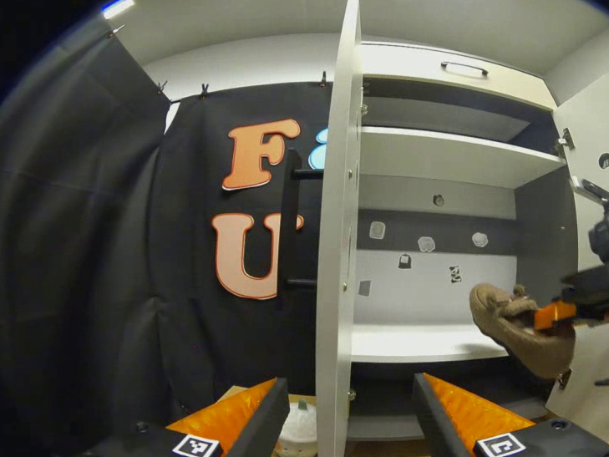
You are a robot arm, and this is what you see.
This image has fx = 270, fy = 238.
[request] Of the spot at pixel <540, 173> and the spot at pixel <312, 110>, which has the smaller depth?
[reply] the spot at pixel <540, 173>
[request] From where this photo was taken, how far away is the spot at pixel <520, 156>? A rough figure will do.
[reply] 18 inches
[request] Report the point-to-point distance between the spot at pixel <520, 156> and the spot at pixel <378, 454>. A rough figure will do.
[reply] 34 inches
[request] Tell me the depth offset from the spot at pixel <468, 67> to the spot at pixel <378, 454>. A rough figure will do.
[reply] -4 inches
